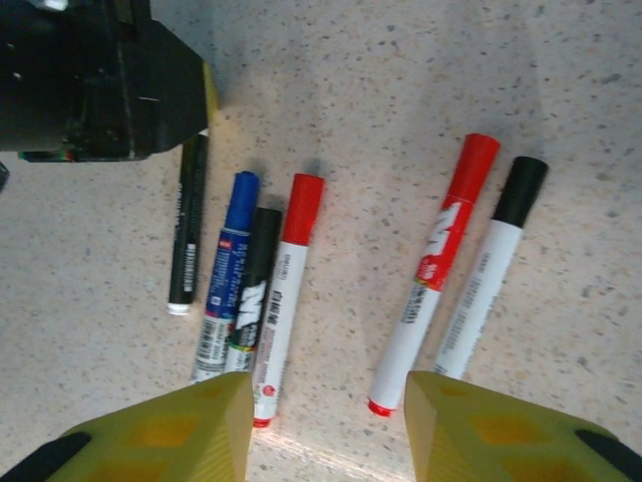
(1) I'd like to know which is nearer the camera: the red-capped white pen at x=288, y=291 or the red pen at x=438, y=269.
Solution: The red pen, by the look of it.
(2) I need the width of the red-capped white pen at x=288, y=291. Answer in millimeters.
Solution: Something like 15mm.
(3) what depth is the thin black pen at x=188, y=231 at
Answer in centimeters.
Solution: I'd estimate 24.1cm.
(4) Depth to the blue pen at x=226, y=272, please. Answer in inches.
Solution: The depth is 8.8in.
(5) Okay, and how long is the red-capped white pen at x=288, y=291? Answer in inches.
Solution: Best guess, 5.7in.
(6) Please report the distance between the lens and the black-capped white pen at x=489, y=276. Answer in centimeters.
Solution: Around 17.8cm.
